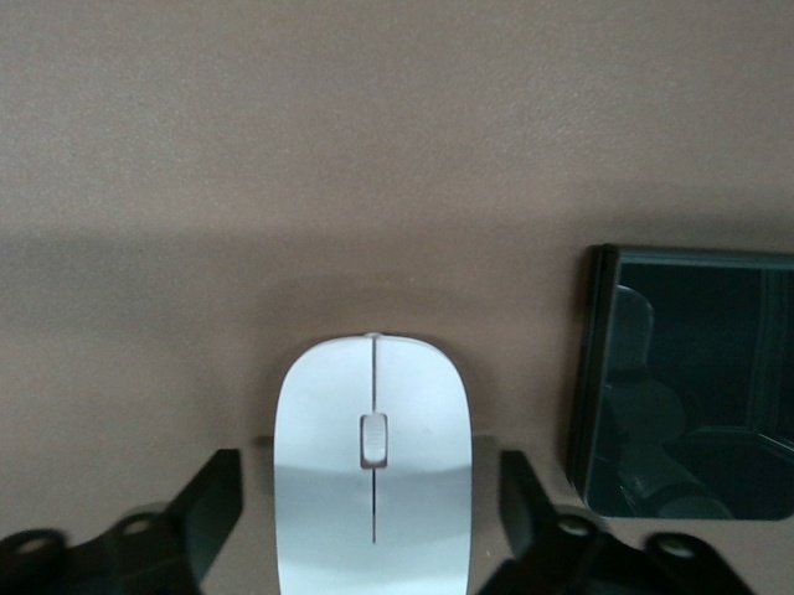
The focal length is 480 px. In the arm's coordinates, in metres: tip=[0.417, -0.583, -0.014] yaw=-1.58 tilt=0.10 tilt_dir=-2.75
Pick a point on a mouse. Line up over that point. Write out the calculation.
Mouse: at (372, 479)
Going straight down, the gripper lands at: (370, 484)
Gap right in the image ≈ 0.002 m
Gap up in the image ≈ 0.018 m
Image right, in the arm's axes = (cos(yaw), sin(yaw)) = (cos(-1.58), sin(-1.58)) = (-0.009, -1.000)
Image up, in the arm's axes = (-sin(yaw), cos(yaw)) = (1.000, -0.009)
Move = gap right × image right + gap up × image up = 0.002 × (-0.009, -1.000) + 0.018 × (1.000, -0.009) = (0.018, -0.002) m
Goal = tip + move = (0.417, -0.583) + (0.018, -0.002) = (0.435, -0.585) m
Distance to move = √(0.018² + (-0.002)²) = 0.018 m
Already lined up (within 0.02 m)? 0.018 < 0.02, so yes
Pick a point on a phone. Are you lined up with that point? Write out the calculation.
Phone: at (685, 378)
Going straight down, the gripper lands at: (370, 484)
Gap right in the image ≈ 0.094 m
Gap up in the image ≈ 0.042 m
Image right, in the arm's axes = (cos(yaw), sin(yaw)) = (cos(-1.58), sin(-1.58)) = (-0.009, -1.000)
Image up, in the arm's axes = (-sin(yaw), cos(yaw)) = (1.000, -0.009)
Move = gap right × image right + gap up × image up = 0.094 × (-0.009, -1.000) + 0.042 × (1.000, -0.009) = (0.041, -0.094) m
Goal = tip + move = (0.417, -0.583) + (0.041, -0.094) = (0.458, -0.677) m
Distance to move = √(0.041² + (-0.094)²) = 0.103 m
Lined up (within 0.02 m)? 0.103 ≥ 0.02, so no
